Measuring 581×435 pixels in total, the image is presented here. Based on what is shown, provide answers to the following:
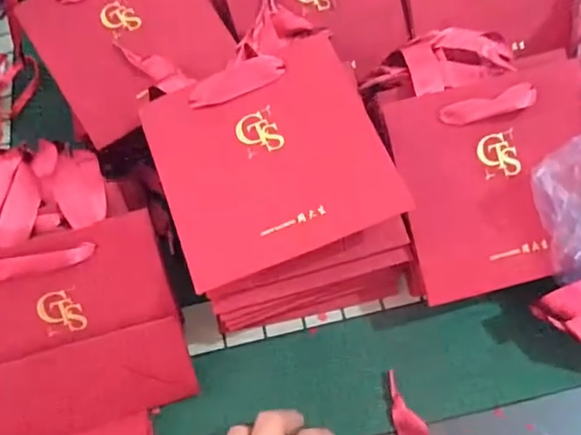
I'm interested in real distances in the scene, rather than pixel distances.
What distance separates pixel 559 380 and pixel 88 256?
339 mm

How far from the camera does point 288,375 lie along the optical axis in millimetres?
397

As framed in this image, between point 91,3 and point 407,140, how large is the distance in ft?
0.916

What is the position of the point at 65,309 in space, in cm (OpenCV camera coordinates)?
(-14.7, 6.0, 34.5)

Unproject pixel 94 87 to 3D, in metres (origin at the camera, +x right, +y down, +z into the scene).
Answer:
(-0.157, -0.105, 0.420)

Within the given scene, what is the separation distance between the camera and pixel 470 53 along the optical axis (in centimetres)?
37.3

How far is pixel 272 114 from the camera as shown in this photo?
1.153 feet

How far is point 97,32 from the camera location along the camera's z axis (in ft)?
1.388

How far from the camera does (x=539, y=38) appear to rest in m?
0.450

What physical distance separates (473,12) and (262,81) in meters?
0.211

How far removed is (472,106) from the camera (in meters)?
0.360

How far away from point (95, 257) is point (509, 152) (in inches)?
11.28

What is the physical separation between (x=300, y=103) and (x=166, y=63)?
0.128m

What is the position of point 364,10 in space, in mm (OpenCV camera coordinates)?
(62, -175, 447)

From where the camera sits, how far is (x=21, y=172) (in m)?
0.354

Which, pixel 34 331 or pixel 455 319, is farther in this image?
pixel 455 319

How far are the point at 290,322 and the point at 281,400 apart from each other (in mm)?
57

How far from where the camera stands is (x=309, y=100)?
351 millimetres

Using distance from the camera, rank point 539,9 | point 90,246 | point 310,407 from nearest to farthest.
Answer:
point 90,246
point 310,407
point 539,9

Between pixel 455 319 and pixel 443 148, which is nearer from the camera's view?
pixel 443 148

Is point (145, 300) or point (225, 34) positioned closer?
point (145, 300)

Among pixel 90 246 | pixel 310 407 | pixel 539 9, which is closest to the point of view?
pixel 90 246

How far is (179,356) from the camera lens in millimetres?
368
